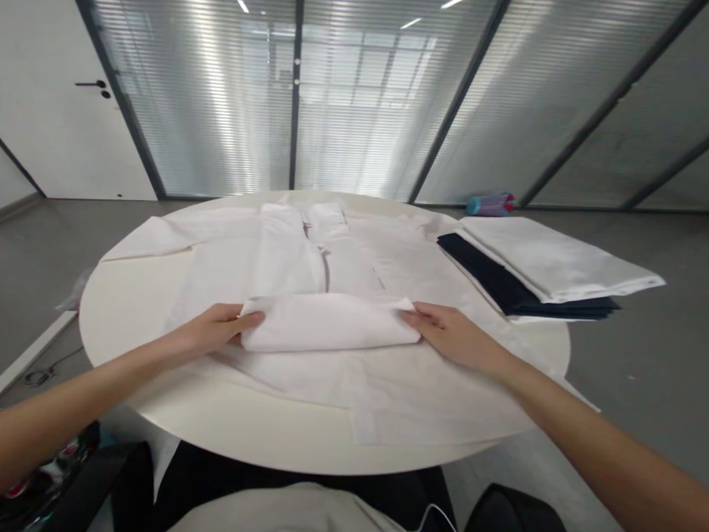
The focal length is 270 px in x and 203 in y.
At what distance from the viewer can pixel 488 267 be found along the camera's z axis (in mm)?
478

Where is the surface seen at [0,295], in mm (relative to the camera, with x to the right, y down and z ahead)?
(-2192, 246, 1279)

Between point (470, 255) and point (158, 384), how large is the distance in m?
0.517

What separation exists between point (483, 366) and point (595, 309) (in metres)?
0.239

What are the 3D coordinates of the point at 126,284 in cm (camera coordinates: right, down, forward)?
(-35.7, 3.9, 36.2)

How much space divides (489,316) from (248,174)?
5.568m

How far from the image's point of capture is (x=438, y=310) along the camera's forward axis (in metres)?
0.343

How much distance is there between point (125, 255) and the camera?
0.418 metres

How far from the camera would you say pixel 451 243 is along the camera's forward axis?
55.1 cm

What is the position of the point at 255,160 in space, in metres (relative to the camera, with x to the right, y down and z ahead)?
(-1.964, -2.757, 4.965)

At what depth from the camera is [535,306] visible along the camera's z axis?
420 millimetres

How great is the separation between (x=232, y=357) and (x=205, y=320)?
75 millimetres

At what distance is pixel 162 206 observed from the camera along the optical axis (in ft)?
6.691

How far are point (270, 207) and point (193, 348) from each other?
1.501 ft

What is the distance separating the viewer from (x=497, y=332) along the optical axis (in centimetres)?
42.2

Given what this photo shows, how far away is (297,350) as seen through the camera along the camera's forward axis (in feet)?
1.033

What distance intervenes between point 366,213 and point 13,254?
2505 millimetres

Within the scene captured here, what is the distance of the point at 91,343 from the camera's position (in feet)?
0.959
